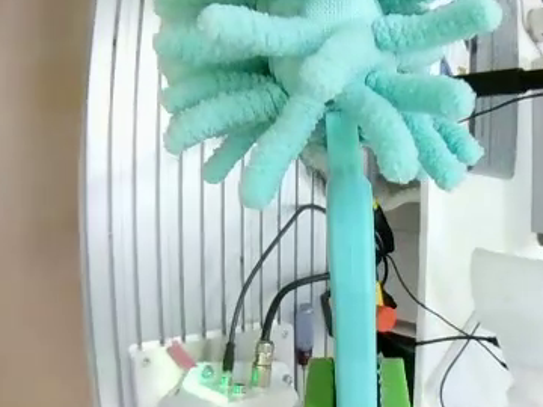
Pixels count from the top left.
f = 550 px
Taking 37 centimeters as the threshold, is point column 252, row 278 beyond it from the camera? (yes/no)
Yes.
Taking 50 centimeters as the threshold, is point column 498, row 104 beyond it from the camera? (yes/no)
Yes.
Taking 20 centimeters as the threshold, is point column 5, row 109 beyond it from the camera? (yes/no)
Yes.
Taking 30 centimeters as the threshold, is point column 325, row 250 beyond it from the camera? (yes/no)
Yes.
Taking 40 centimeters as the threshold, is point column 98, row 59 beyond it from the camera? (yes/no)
Yes.
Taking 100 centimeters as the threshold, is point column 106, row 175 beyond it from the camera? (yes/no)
No.
